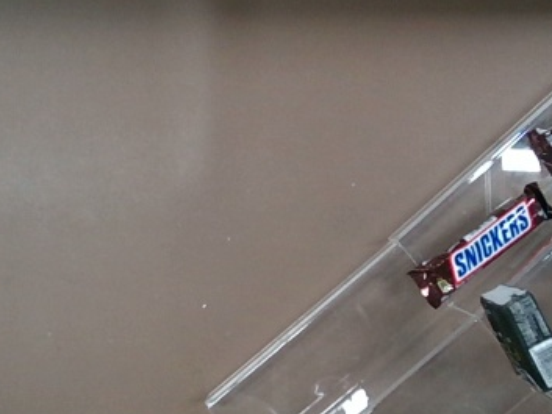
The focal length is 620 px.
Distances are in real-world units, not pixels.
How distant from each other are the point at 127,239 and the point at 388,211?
0.818 ft

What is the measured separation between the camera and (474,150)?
598mm

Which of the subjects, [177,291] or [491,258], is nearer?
[491,258]

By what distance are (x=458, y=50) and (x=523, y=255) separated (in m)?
0.207

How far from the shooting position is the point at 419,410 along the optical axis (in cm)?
57.2

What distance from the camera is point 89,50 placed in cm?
60.2

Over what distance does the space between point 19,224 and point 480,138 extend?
446 millimetres

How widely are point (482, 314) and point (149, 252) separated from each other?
1.019 feet

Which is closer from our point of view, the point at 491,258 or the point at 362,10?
the point at 491,258

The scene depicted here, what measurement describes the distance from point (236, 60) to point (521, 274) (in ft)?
1.080

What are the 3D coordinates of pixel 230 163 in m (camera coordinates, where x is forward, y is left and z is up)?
(0.595, 0.043, 0.041)

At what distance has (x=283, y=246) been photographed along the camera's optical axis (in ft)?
1.937

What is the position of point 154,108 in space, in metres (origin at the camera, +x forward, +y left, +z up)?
(0.599, 0.116, 0.094)

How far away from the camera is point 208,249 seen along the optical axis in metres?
0.589

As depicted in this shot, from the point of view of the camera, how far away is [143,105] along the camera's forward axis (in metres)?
0.599

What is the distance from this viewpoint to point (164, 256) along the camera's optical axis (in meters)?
0.588

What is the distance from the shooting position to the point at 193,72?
0.601 m

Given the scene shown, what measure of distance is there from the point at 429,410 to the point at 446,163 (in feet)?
0.773

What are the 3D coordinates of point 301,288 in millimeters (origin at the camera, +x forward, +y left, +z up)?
(587, -24, -77)

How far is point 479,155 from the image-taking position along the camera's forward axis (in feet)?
1.957

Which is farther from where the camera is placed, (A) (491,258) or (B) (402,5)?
(B) (402,5)
